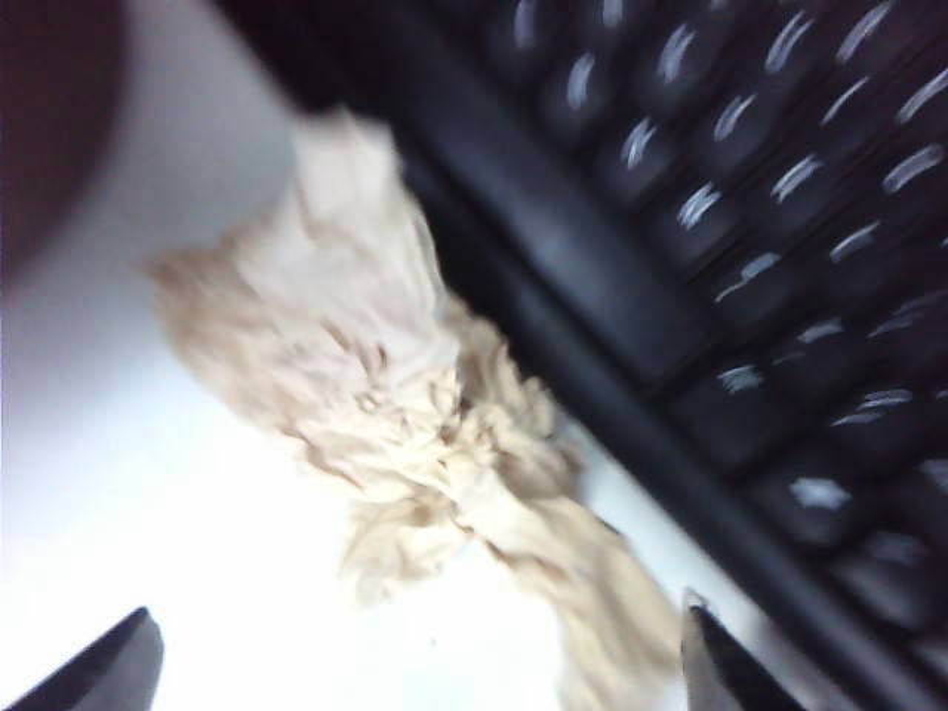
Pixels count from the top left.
Query: From the end effector's own viewpoint, up or down to point at the keyboard near (686,193)?
(a) down
(b) up
Result: (b)
Query: Which direction and how far sideways to align the fingertips with the keyboard near (686,193)?
(a) 54 millimeters left
(b) 54 millimeters right
Result: (b)
Query: How far does the hand need to go straight ahead to be even with the keyboard near (686,193)?
(a) 157 millimeters
(b) 30 millimeters
(c) 90 millimeters
(d) 52 millimeters
Result: (c)
